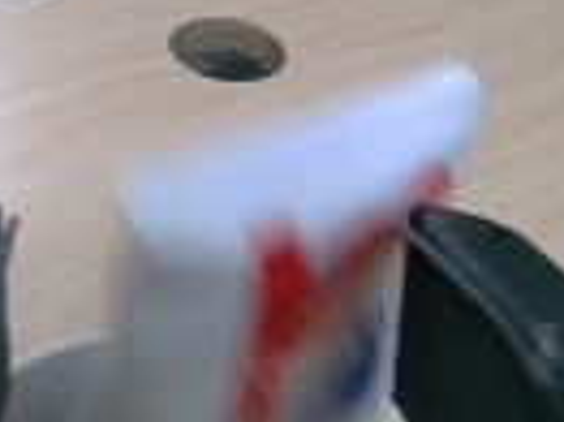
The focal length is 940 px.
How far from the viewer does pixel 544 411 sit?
0.255 ft

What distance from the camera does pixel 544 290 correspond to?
87 millimetres

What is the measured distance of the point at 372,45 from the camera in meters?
0.42

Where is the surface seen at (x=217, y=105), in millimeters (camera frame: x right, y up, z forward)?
(-26, 41, 366)

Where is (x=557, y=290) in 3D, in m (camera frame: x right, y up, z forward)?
(0.024, -0.007, 0.088)

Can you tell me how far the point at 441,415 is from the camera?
93 millimetres

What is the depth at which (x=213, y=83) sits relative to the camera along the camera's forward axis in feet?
1.23

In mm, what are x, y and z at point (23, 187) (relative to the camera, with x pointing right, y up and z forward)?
(-88, 8, 309)

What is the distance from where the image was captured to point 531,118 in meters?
0.40

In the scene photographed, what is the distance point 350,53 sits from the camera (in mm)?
409

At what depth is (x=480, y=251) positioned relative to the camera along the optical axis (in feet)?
0.31

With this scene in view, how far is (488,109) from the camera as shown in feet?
1.29
